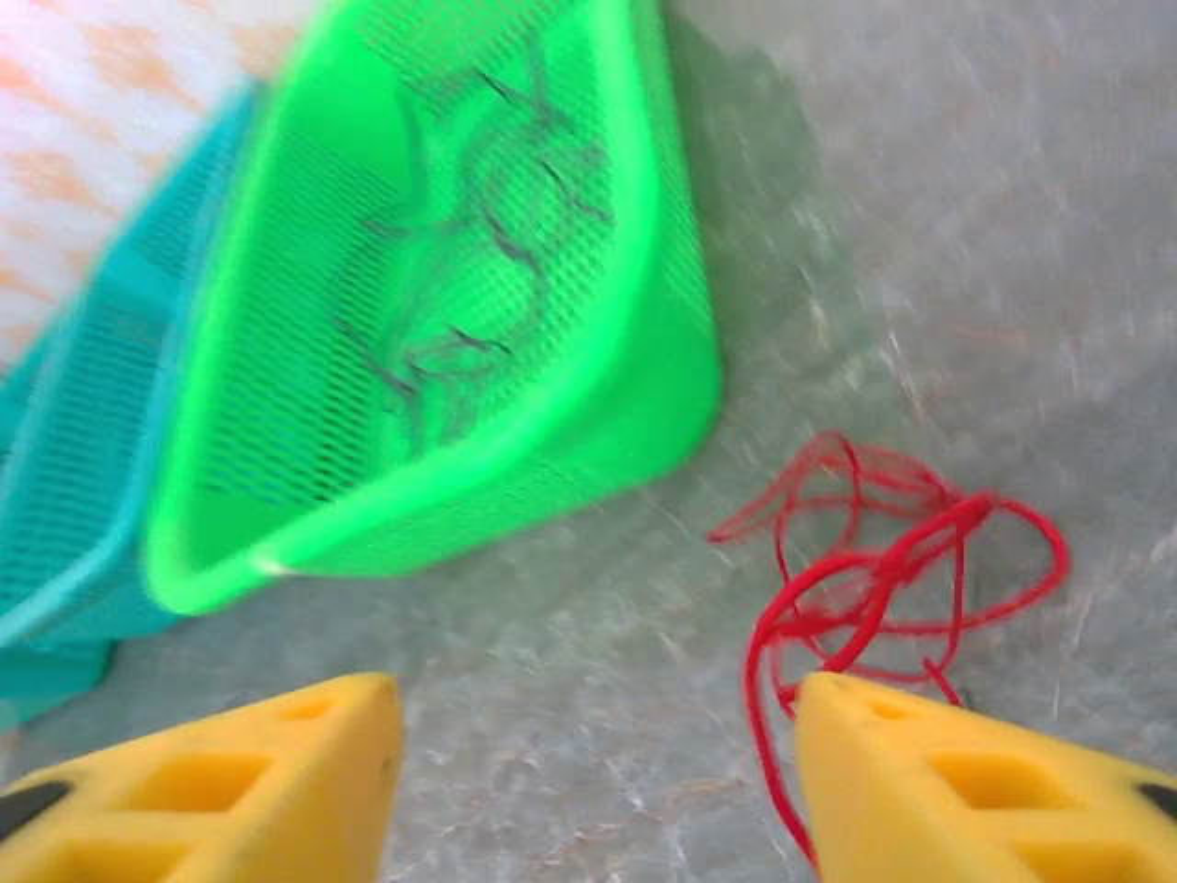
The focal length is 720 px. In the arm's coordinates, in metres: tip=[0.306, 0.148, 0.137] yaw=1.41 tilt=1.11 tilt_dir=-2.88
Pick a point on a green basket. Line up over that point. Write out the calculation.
Green basket: at (455, 330)
Going straight down, the gripper lands at: (924, 761)
Offset right in the picture ≈ -0.188 m
Offset up in the picture ≈ 0.217 m
Picture right, in the arm's axes = (cos(yaw), sin(yaw)) = (cos(1.41), sin(1.41)) = (0.160, 0.987)
Picture up, in the arm's axes = (-sin(yaw), cos(yaw)) = (-0.987, 0.160)
Move = offset right * picture right + offset up * picture up = -0.188 * (0.160, 0.987) + 0.217 * (-0.987, 0.160) = (-0.244, -0.151) m
Goal = tip + move = (0.306, 0.148) + (-0.244, -0.151) = (0.062, -0.003) m
Distance to move = sqrt((-0.244)^2 + (-0.151)^2) = 0.287 m
Lined up before the move (within 0.02 m)? 0.287 >= 0.02, so no
